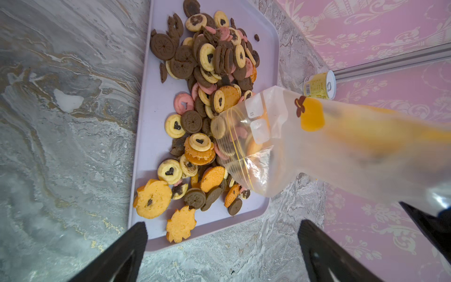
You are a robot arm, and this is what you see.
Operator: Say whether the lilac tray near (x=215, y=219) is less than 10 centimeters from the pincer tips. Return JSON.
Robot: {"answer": false}
